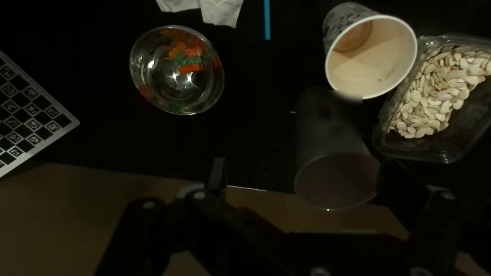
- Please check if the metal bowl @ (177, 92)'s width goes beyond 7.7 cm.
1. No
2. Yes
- 2
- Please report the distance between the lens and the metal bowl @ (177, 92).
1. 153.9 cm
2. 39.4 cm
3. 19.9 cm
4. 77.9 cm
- 2
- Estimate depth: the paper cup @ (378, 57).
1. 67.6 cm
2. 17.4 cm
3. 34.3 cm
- 3
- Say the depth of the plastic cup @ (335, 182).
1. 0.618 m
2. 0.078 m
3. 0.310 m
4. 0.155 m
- 3
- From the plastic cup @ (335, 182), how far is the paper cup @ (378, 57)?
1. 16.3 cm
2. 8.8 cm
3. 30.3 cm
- 1
